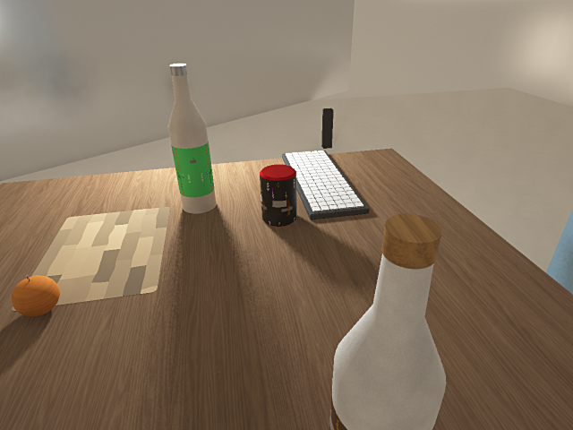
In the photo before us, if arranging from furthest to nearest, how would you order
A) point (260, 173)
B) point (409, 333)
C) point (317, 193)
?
point (317, 193) → point (260, 173) → point (409, 333)

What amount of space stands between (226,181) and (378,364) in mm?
788

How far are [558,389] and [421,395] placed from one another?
13.35 inches

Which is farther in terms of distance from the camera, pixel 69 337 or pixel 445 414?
pixel 69 337

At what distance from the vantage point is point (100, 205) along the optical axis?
0.87 metres

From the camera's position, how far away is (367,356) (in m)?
0.24

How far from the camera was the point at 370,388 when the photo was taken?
236 mm

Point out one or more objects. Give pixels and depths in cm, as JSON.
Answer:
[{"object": "bottle", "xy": [190, 147], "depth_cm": 75.4}, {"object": "keyboard", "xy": [323, 186], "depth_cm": 89.4}, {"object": "can", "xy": [278, 194], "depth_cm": 73.6}]

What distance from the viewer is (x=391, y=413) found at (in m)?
0.23

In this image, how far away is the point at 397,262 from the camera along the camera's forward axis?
0.673 ft

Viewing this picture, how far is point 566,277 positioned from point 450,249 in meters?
1.02

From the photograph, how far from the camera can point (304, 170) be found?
97.9 centimetres

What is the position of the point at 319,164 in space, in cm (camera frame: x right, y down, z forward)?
(8.8, -13.7, 101.9)

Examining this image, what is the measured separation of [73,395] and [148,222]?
0.40m

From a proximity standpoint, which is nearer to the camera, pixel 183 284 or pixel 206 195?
pixel 183 284

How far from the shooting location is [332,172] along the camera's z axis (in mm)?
968

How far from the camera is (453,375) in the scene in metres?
0.47

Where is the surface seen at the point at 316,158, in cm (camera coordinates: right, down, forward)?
(8.3, -15.8, 105.1)
